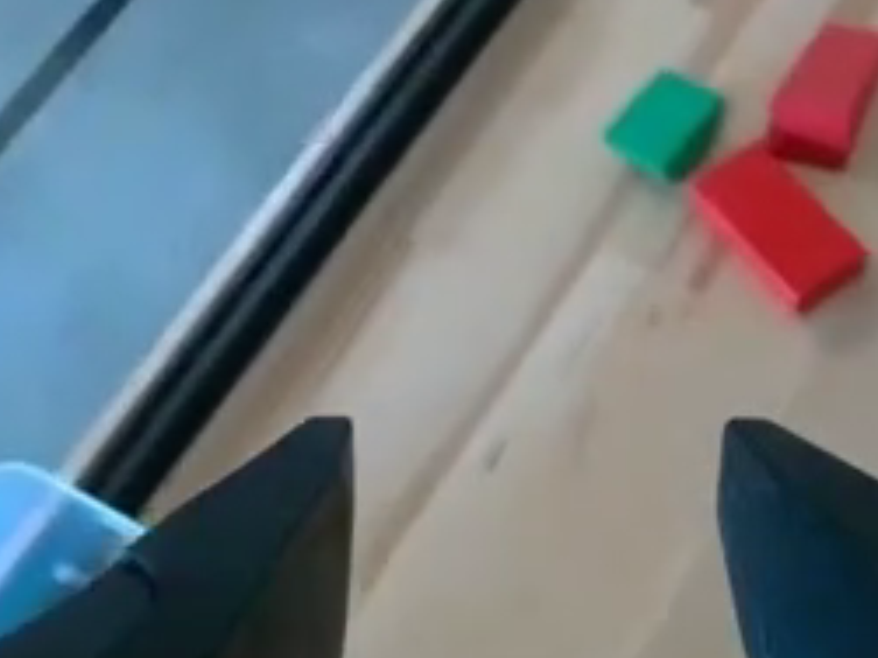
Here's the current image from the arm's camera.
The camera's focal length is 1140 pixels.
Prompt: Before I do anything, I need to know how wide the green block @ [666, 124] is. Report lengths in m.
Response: 0.03 m or so.

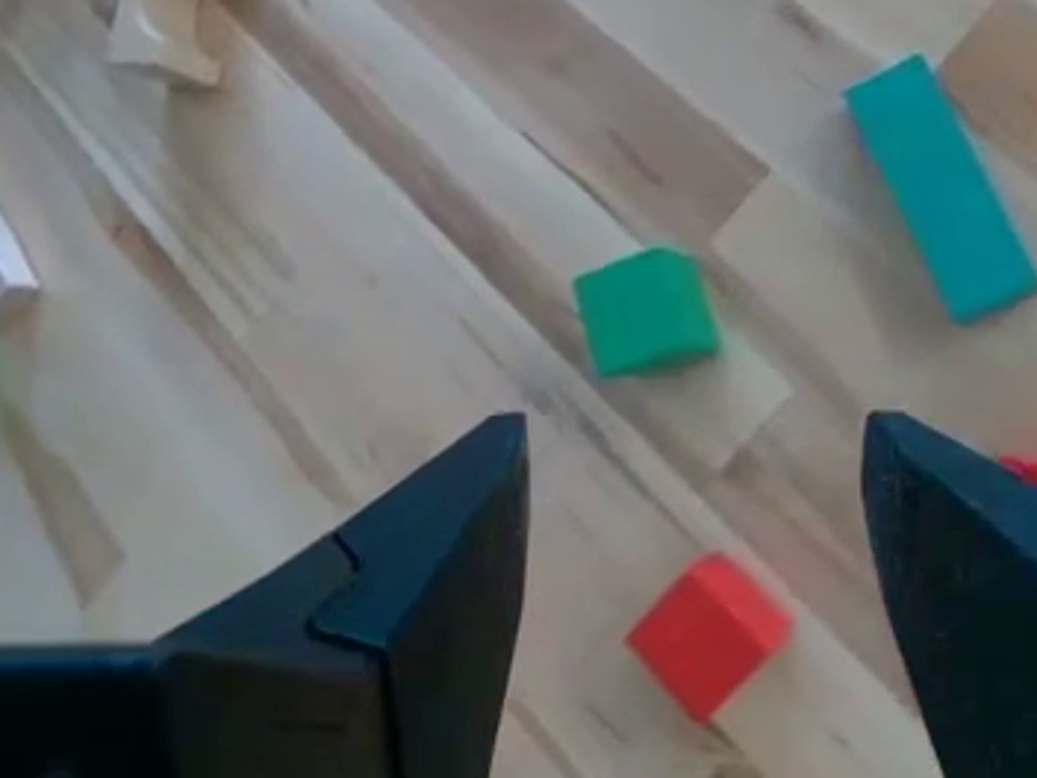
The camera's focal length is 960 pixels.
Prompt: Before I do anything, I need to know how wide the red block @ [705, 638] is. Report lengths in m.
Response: 0.04 m or so.

